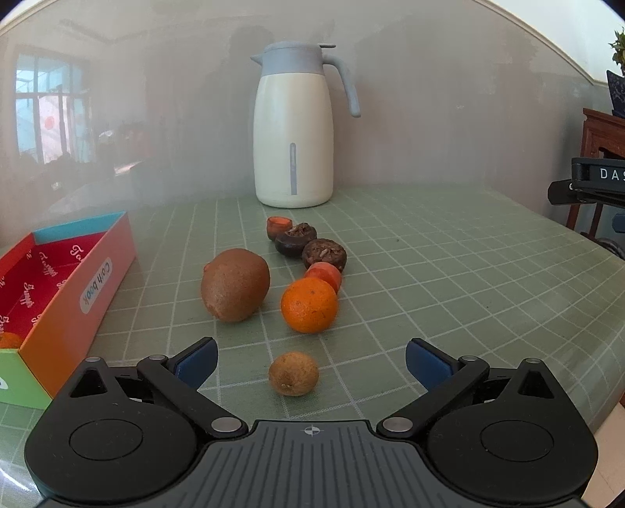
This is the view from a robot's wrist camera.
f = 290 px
what depth is the point at [268, 155] at
Report lengths in centimeters. Digits only.

40.0

The point at [101, 136] is how far from the camera (centimeters)? Digits only.

39.3

Quick one: the point at [338, 43] or the point at [523, 353], which is farther out from the camera?

point at [338, 43]

Which one is closer up, the point at [231, 90] or the point at [128, 455]?

point at [128, 455]

The point at [90, 301] is how far from the camera (centimeters)? Digits only.

18.5

Distance between the point at [101, 136] and the point at [338, 43] please
Report lengths in centimeters. Digits only.

47.4

